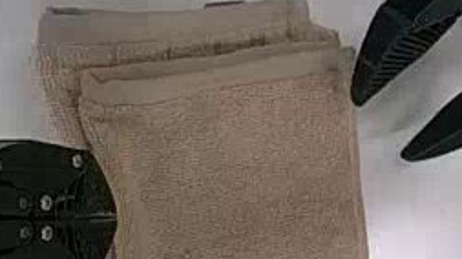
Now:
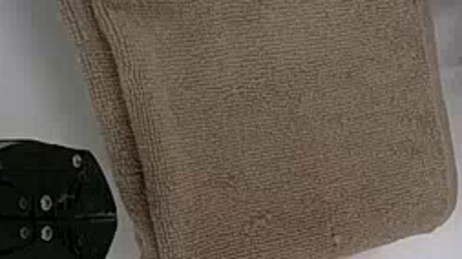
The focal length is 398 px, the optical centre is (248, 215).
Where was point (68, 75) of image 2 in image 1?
hidden
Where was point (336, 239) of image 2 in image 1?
out of view
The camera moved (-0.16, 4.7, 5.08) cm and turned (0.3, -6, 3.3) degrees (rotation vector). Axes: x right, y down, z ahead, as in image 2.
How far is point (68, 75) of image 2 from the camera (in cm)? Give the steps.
Match in image 1: hidden, so can't triangulate
Depth by eye ≈ 20.3 cm
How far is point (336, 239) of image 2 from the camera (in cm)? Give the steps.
Match in image 1: out of view, so can't triangulate
Depth by eye ≈ 21.7 cm
